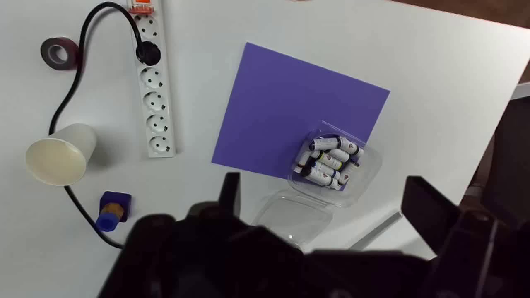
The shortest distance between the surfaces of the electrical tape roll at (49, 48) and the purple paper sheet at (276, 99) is 10.4 inches.
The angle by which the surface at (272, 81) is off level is 0°.
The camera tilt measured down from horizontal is 63°.
